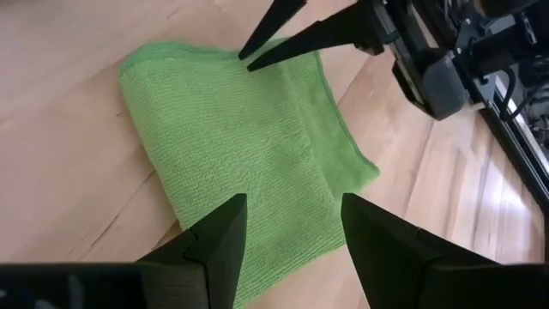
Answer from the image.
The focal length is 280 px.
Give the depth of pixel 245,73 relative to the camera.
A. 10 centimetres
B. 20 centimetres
B
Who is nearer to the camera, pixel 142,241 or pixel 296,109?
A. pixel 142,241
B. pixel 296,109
A
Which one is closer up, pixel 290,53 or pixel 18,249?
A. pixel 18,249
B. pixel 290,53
A
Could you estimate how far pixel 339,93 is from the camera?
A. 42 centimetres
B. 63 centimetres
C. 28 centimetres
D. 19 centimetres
C
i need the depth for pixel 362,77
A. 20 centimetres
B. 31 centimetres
B
